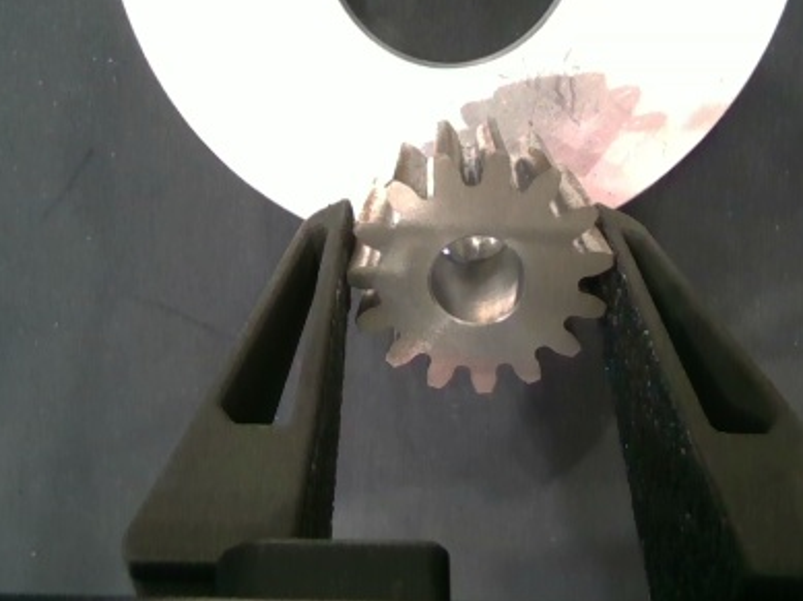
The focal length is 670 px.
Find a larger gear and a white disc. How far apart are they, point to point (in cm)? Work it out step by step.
Larger gear: at (517, 255), depth ≈ 11.0 cm
White disc: at (300, 100), depth ≈ 15.4 cm
Gap across the image ≈ 5.5 cm
Depth gap = 15.4 - 11.0 = 4.4 cm
Straight-line distance = √(gap across the image² + depth gap²) = √(5.5² + 4.4²) = 7.0 cm
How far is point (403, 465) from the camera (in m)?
0.206
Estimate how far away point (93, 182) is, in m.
0.170
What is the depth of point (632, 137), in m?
0.156
